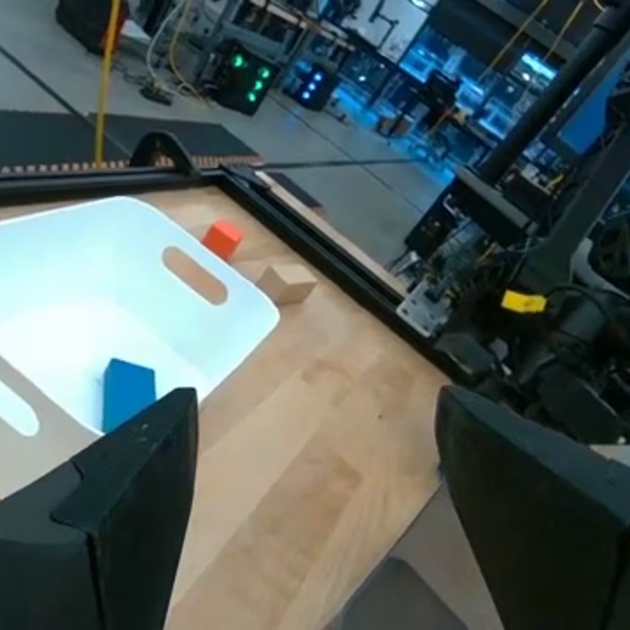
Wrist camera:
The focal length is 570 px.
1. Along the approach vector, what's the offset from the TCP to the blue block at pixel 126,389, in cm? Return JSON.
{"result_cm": 21.1}
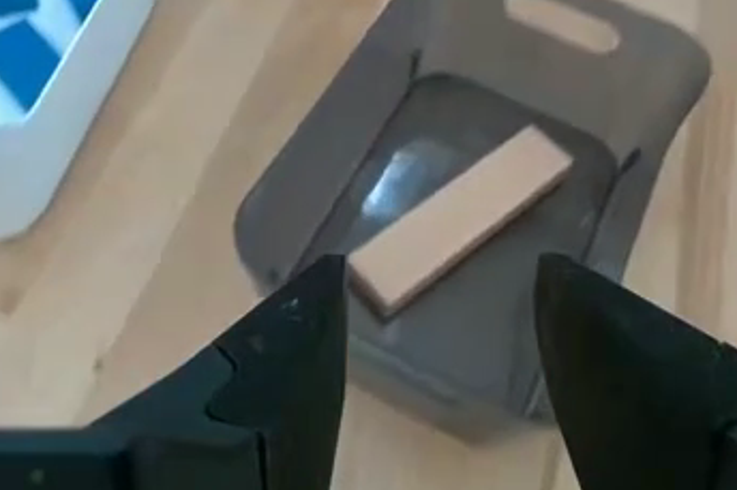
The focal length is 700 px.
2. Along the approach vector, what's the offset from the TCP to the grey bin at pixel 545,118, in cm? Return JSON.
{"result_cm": 26.6}
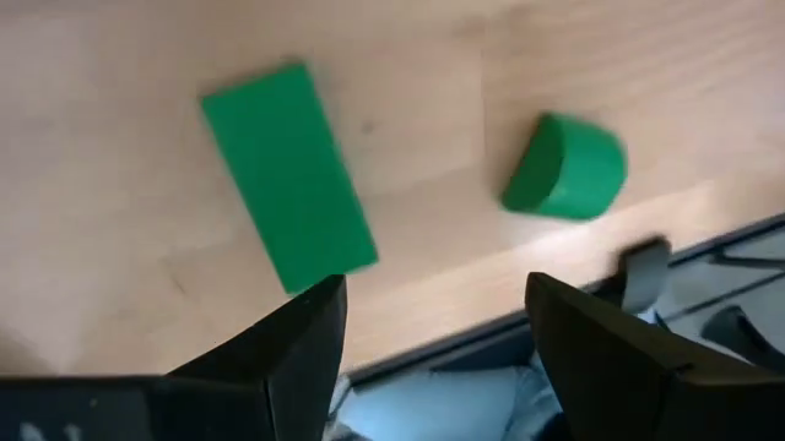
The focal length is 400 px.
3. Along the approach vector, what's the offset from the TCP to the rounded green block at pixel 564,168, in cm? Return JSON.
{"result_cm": 3.6}
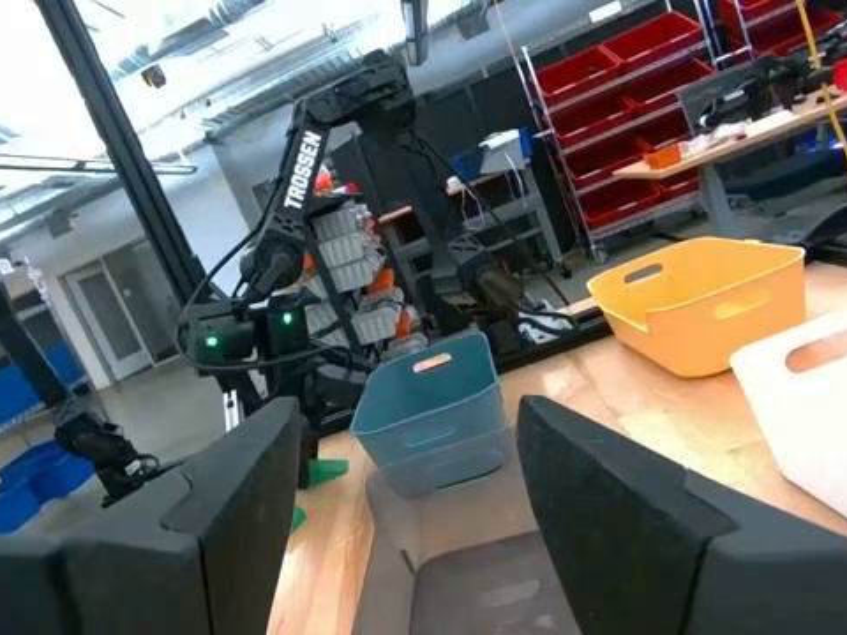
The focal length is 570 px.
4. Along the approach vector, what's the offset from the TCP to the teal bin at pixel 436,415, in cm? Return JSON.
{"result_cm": 32.2}
